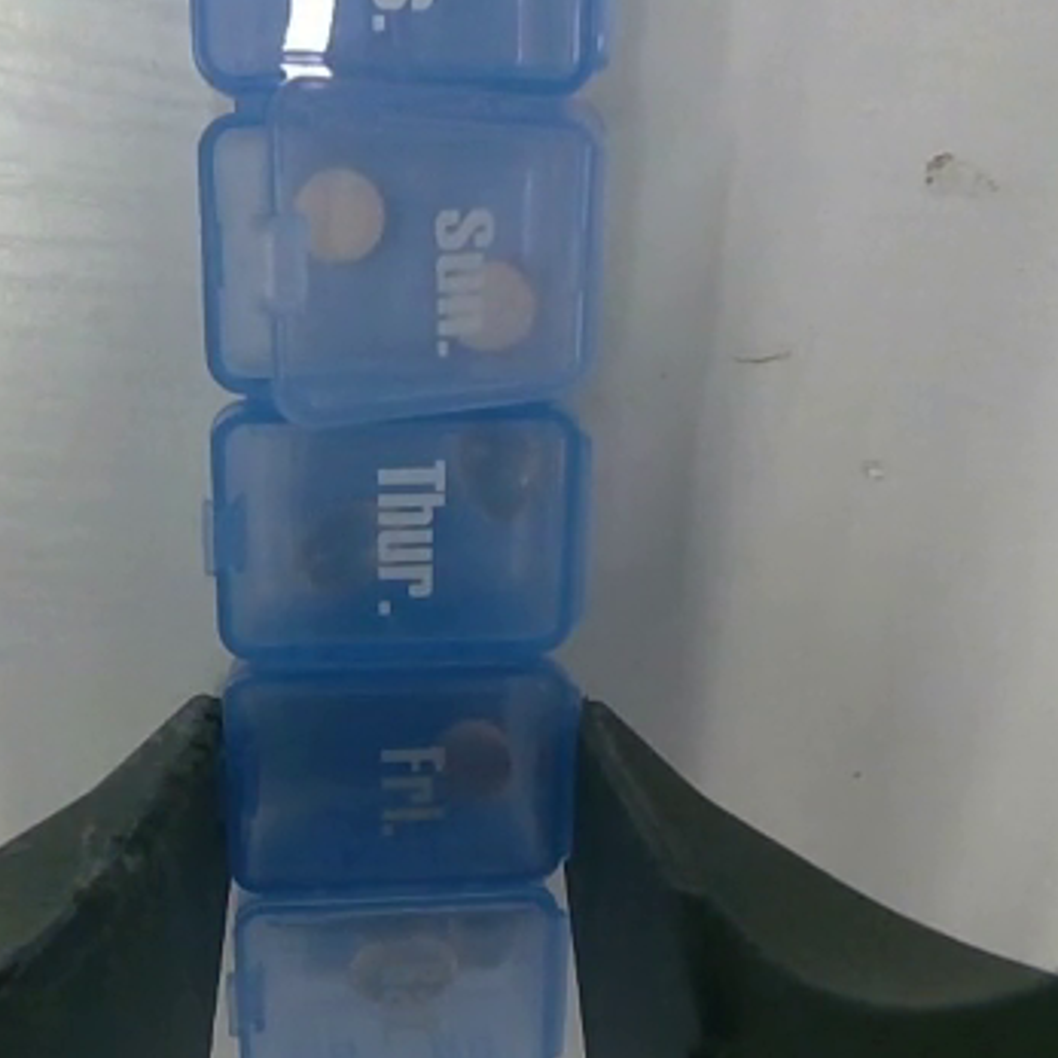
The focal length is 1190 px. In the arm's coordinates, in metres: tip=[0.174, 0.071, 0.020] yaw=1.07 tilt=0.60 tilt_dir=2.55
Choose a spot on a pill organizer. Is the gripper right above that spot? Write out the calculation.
Pill organizer: pixel (358, 995)
Spot straight below the gripper: (401, 725)
Offset right in the image ~ -0.006 m
Offset up in the image ~ -0.026 m
Image right, in the arm's axes = (cos(yaw), sin(yaw)) = (cos(1.07), sin(1.07)) = (0.480, 0.877)
Image up, in the arm's axes = (-sin(yaw), cos(yaw)) = (-0.877, 0.480)
Move = offset right * image right + offset up * image up = -0.006 * (0.480, 0.877) + (-0.026) * (-0.877, 0.480) = (0.020, -0.018) m
Target = tip + move = (0.174, 0.071) + (0.020, -0.018) = (0.194, 0.053) m
Distance to move = sqrt(0.020**2 + (-0.018)**2) = 0.027 m
Lined up (within 0.02 m)? 0.027 >= 0.02, so no
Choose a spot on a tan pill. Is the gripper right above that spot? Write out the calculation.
Tan pill: pixel (343, 211)
Spot straight below the gripper: (401, 725)
Offset right in the image ~ -0.006 m
Offset up in the image ~ 0.061 m
Image right, in the arm's axes = (cos(yaw), sin(yaw)) = (cos(1.07), sin(1.07)) = (0.480, 0.877)
Image up, in the arm's axes = (-sin(yaw), cos(yaw)) = (-0.877, 0.480)
Move = offset right * image right + offset up * image up = -0.006 * (0.480, 0.877) + 0.061 * (-0.877, 0.480) = (-0.056, 0.024) m
Target = tip + move = (0.174, 0.071) + (-0.056, 0.024) = (0.118, 0.095) m
Distance to move = sqrt((-0.056)**2 + 0.024**2) = 0.061 m
Lined up (within 0.02 m)? 0.061 >= 0.02, so no
